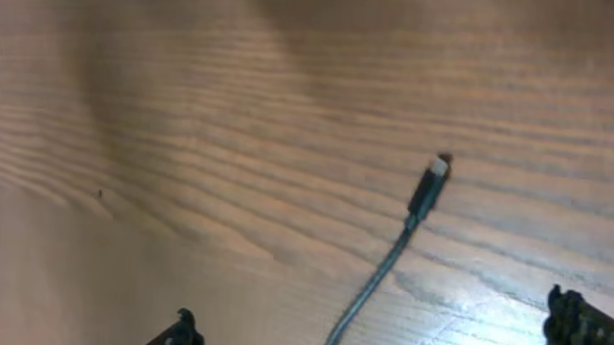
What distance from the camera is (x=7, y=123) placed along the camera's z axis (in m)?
0.465

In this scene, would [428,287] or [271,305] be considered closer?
[428,287]

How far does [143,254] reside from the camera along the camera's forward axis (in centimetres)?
35.6

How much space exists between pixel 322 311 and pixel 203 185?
0.377ft

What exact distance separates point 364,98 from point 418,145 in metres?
0.039

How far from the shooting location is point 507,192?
198 millimetres

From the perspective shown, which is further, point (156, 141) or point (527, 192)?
point (156, 141)

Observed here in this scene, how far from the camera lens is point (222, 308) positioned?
0.310 m

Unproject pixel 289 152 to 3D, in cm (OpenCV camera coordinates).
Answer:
(-0.9, -1.1, 26.9)

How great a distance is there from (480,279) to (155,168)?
23.6 cm

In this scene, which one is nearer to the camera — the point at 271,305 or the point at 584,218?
the point at 584,218

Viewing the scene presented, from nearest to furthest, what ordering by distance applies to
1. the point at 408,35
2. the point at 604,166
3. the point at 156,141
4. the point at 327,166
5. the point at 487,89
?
the point at 604,166 < the point at 487,89 < the point at 408,35 < the point at 327,166 < the point at 156,141

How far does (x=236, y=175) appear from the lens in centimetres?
29.5

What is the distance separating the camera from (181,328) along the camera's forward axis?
0.092m

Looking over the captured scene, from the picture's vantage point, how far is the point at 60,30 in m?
0.402

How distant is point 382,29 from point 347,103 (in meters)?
0.042

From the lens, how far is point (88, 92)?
385 mm

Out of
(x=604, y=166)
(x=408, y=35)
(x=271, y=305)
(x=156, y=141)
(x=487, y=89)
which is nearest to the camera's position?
(x=604, y=166)

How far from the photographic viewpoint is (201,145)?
12.30 inches

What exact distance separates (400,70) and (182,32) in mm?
161

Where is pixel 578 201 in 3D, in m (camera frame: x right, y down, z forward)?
(0.113, 0.012, 0.181)

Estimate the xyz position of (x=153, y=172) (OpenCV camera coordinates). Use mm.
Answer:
(-107, 0, 342)

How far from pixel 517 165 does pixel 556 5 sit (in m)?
0.069
